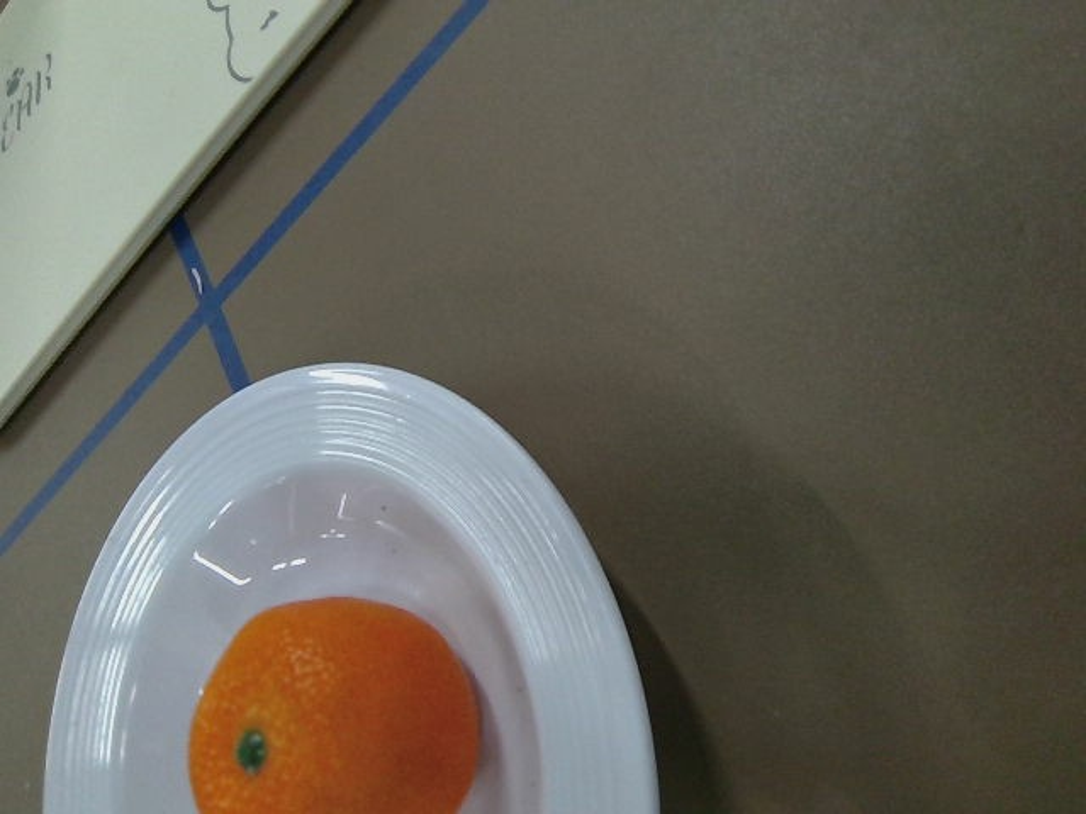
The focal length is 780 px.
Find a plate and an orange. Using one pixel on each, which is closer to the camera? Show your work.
Plate: pixel (333, 479), depth ≈ 23.3 cm
Orange: pixel (336, 708), depth ≈ 18.2 cm
Depths: 18.2 < 23.3
Closer to the camera: orange
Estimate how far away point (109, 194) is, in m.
0.392
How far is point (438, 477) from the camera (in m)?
0.207
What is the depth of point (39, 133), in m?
0.450
